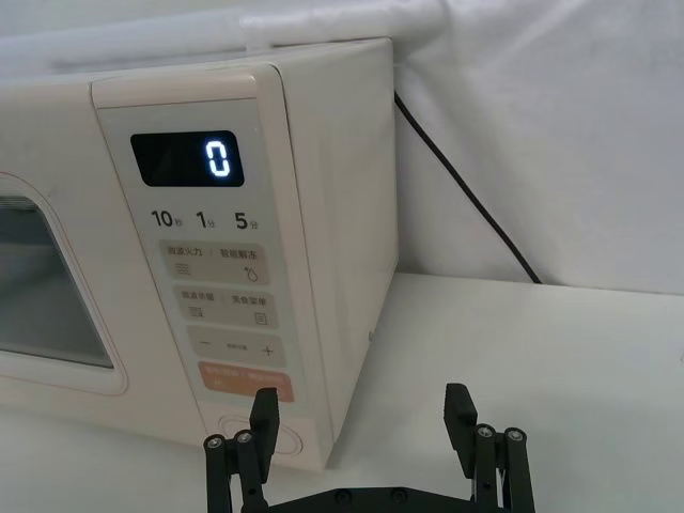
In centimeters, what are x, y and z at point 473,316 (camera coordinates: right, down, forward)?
(13.0, 5.4, 42.3)

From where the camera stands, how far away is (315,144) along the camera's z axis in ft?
0.692

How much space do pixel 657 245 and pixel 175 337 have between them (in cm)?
43.4

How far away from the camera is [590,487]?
0.259 m

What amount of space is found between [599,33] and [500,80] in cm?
7.9

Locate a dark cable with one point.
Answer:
(470,198)

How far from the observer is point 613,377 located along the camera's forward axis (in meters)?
0.336

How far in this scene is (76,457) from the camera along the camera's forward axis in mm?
313

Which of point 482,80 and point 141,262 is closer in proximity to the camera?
point 141,262

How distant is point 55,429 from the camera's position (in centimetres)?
33.9

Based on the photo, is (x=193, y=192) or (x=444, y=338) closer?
(x=193, y=192)

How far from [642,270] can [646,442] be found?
0.665 feet

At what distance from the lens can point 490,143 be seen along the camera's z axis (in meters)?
0.410

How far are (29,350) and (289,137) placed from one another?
271 mm

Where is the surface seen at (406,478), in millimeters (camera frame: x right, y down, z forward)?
(41, 143, 278)

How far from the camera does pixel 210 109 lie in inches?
6.57

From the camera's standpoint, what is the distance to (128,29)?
467mm

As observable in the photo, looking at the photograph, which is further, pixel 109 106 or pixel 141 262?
pixel 141 262
